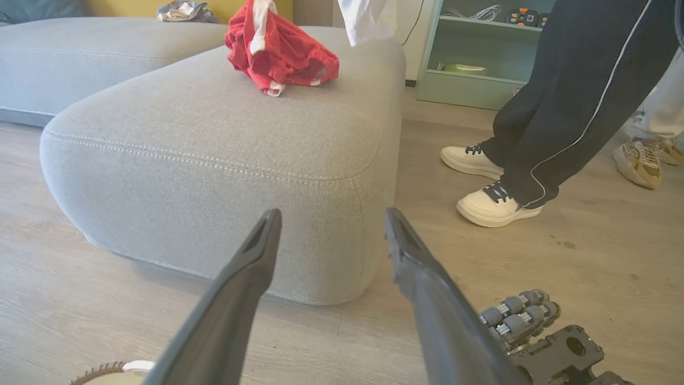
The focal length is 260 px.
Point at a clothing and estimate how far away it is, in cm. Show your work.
Position in the image: (279, 55)
Opposite edges: (254, 82), (300, 28)
Size in pixels = √((300 − 254)² + (82 − 28)²) = 71 px
Actual size ≈ 11.1 cm
Distance = focal length × actual size ÷ size in pixels = 260 × 11.1 ÷ 71 = 40.6 cm
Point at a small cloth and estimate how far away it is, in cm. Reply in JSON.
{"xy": [198, 14], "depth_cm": 92.2}
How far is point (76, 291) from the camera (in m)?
0.505
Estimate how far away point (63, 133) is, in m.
0.355
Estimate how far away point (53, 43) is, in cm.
74.2
